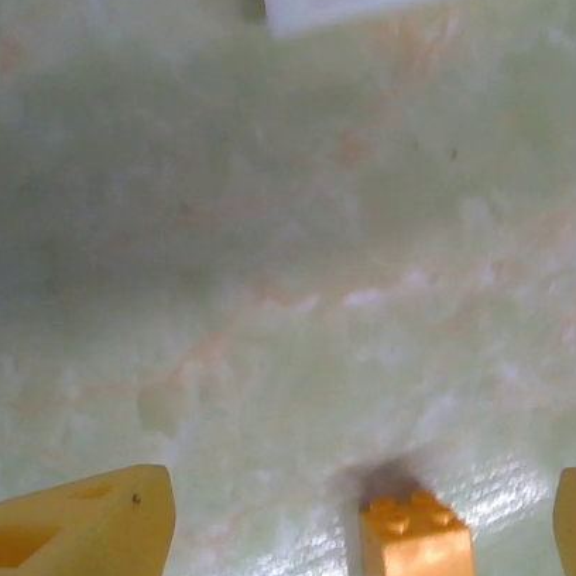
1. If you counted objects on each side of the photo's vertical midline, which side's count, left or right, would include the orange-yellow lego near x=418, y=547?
right
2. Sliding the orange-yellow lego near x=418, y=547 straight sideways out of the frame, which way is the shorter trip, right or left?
right
